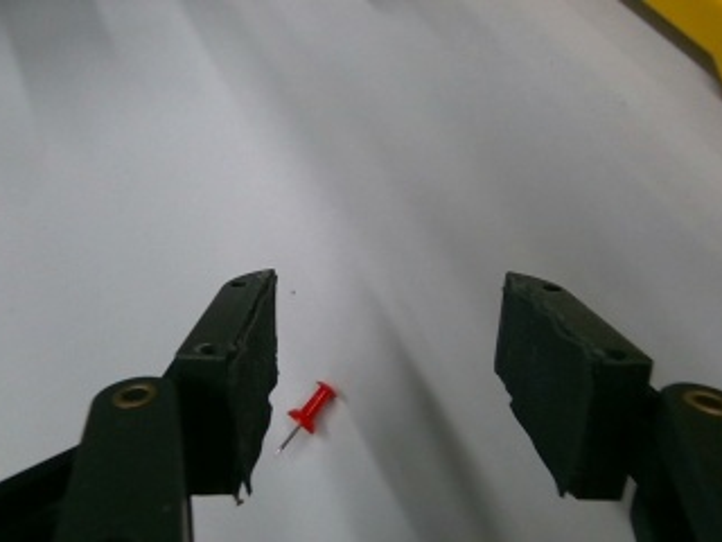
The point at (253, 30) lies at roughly 7.9 inches from the camera.
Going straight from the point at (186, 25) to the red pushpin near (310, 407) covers 6.7 inches.
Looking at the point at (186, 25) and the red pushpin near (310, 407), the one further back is the point at (186, 25).
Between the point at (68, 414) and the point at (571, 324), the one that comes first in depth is the point at (571, 324).
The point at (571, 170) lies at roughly 6.2 inches from the camera.
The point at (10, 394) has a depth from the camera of 6.0 inches.
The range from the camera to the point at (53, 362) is 6.1 inches.
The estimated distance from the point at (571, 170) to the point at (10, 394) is 7.6 inches.
